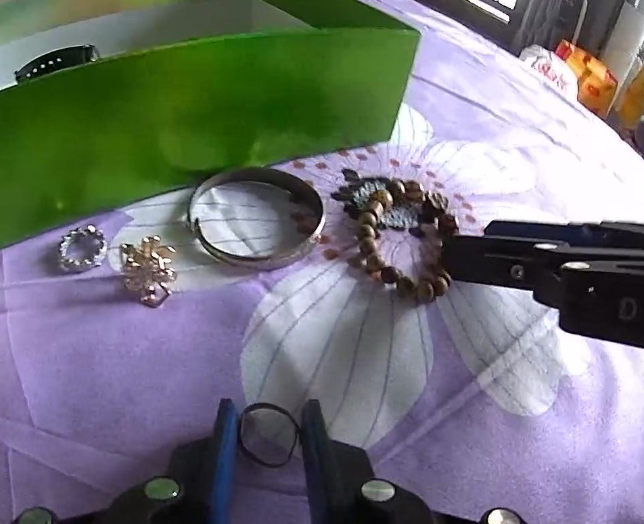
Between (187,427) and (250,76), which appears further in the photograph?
(250,76)

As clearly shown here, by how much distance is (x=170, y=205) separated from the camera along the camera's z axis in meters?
0.180

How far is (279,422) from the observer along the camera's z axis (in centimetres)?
12.7

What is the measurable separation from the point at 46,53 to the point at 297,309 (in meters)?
0.290

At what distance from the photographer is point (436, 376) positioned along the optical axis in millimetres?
150

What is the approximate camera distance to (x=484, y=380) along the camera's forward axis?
0.501ft

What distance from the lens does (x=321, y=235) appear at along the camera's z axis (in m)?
0.186

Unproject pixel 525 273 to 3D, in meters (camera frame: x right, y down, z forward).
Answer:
(0.071, 0.002, 0.132)

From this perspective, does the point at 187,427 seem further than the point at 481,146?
No

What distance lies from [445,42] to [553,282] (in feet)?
1.402

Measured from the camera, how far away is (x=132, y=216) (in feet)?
0.564

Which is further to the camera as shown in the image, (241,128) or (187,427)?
(241,128)

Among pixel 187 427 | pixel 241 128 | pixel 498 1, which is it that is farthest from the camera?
pixel 498 1

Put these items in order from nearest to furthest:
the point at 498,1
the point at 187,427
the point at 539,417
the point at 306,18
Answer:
the point at 187,427, the point at 539,417, the point at 306,18, the point at 498,1

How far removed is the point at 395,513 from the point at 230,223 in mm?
140

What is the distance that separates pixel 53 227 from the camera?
0.159 m

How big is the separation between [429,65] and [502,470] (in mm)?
359

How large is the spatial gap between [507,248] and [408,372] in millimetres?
59

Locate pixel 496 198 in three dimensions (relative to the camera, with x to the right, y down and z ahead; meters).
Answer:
(0.106, -0.040, 0.235)

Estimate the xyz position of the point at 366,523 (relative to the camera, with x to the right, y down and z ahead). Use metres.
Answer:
(0.010, 0.050, 0.069)

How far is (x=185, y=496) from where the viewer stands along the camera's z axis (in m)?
0.071

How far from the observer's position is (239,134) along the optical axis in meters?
0.183
